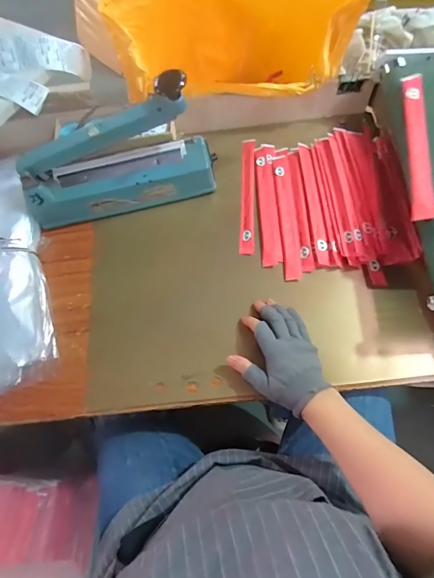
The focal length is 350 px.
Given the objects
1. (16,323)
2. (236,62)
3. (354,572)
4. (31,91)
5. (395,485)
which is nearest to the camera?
(354,572)

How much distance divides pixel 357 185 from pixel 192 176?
270 mm

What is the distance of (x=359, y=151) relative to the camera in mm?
591

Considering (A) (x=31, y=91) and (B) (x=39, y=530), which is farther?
(B) (x=39, y=530)

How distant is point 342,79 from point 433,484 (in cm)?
60.6

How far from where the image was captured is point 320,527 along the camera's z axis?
237mm

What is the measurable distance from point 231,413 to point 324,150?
0.600 m

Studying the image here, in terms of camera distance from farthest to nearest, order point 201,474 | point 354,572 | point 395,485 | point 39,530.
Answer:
point 39,530 > point 201,474 > point 395,485 > point 354,572

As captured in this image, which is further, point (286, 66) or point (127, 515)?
point (286, 66)

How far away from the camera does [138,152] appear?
55.5 cm

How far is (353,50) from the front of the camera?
82.1 centimetres

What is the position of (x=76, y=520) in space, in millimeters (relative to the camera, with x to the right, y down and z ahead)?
(-300, 493, 748)

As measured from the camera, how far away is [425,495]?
31.9 cm

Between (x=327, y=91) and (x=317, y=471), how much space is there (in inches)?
24.25

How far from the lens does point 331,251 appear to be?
54.9 cm

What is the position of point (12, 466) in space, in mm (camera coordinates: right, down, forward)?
(-547, 478, 943)

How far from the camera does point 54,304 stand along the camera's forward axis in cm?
55.3

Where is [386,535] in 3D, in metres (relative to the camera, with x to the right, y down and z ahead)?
(0.157, 0.229, 0.327)

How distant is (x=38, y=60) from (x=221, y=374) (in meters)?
0.584

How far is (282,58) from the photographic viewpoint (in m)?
0.833

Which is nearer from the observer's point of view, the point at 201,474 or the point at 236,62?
the point at 201,474

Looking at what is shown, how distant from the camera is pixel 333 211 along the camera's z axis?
0.570 m

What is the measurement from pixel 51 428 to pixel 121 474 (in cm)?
56.9
